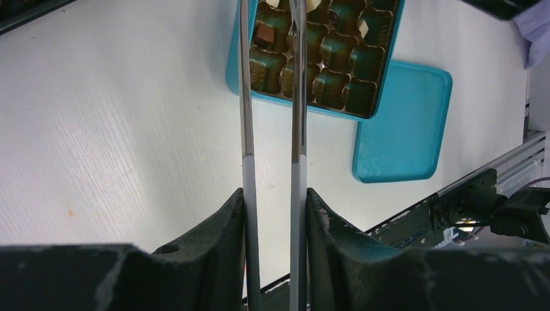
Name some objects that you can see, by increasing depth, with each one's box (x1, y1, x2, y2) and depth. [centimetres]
brown chocolate piece: [253, 23, 275, 49], 28.7 cm
blue plastic box: [226, 0, 405, 121], 31.2 cm
brown chocolate tray: [250, 0, 401, 119], 32.7 cm
blue plastic lid: [353, 62, 452, 183], 45.6 cm

